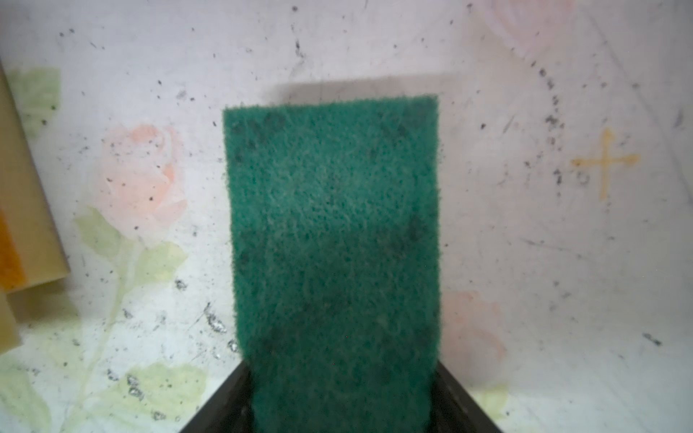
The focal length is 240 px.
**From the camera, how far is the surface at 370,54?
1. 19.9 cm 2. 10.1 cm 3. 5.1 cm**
2. 10.1 cm

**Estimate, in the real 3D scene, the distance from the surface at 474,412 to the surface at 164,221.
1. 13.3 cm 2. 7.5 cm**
1. 13.3 cm

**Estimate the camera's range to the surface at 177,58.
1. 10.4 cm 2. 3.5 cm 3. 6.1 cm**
1. 10.4 cm

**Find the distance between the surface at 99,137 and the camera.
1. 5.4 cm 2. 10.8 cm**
2. 10.8 cm

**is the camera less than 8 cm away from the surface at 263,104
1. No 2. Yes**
1. No

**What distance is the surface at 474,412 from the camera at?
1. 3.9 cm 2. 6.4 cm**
2. 6.4 cm

